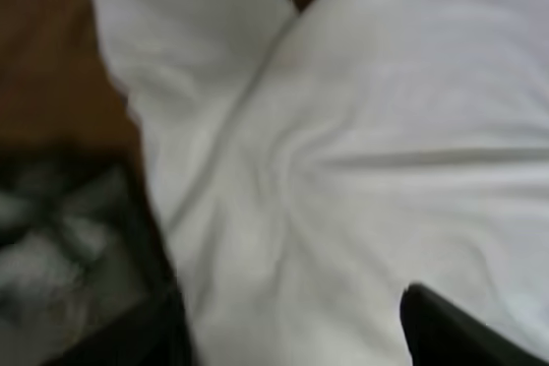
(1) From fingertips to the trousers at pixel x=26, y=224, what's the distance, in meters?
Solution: 0.241
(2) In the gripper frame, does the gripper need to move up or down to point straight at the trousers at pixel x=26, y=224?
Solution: down
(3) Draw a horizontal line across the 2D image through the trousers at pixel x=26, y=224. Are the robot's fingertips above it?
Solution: no
